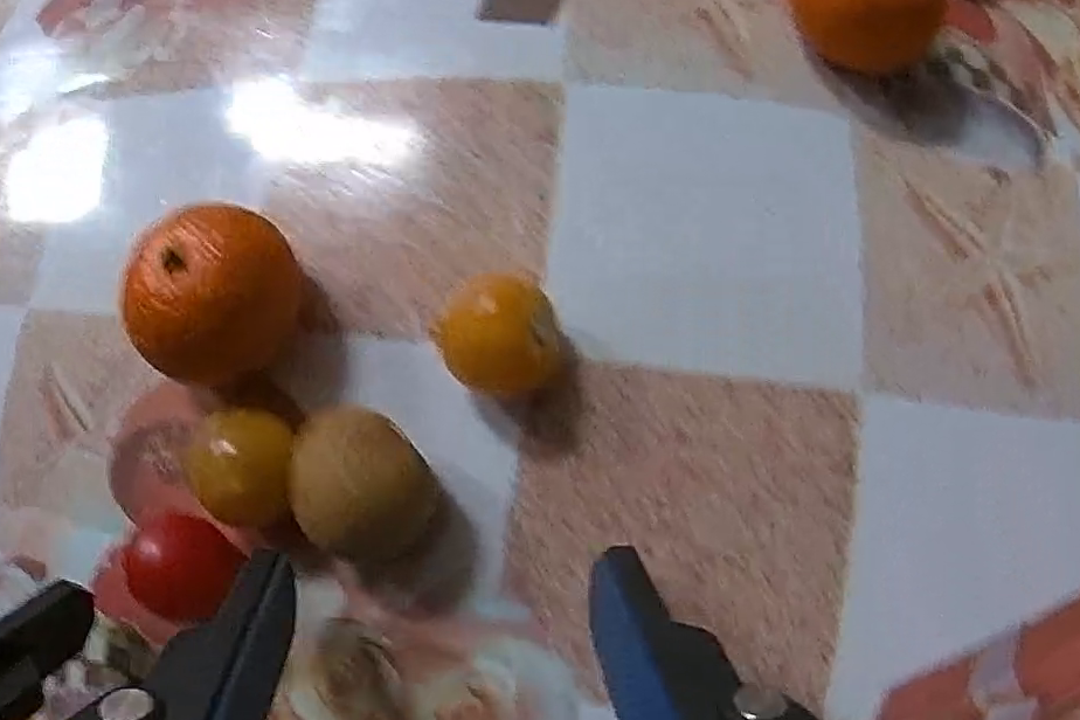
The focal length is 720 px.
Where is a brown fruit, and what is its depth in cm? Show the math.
Pixel: (362, 493)
Edge pixels: (302, 432), (414, 544)
Span in the image = sqrt((414 - 302)**2 + (544 - 432)**2) = 158 px
True span ~ 2.7 cm
Depth = focal length * true span / span in the image = 720 * 2.7 / 158 = 12.3 cm
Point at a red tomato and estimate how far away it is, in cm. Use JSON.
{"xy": [180, 561], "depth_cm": 12.5}
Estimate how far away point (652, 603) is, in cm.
9.5
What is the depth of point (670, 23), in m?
0.146
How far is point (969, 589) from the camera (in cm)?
10.8
